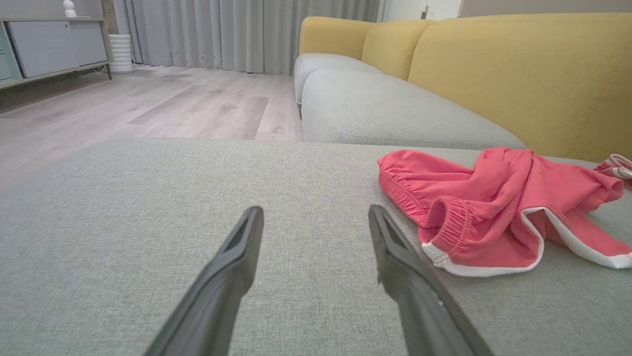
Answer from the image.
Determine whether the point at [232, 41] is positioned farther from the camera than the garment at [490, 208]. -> Yes.
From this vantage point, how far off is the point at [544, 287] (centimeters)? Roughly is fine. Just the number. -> 21
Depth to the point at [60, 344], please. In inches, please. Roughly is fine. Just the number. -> 6
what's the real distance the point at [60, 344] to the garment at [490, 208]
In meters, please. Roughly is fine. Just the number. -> 0.30
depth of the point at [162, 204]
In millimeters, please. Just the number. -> 258
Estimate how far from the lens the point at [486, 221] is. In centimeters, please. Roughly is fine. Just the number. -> 21
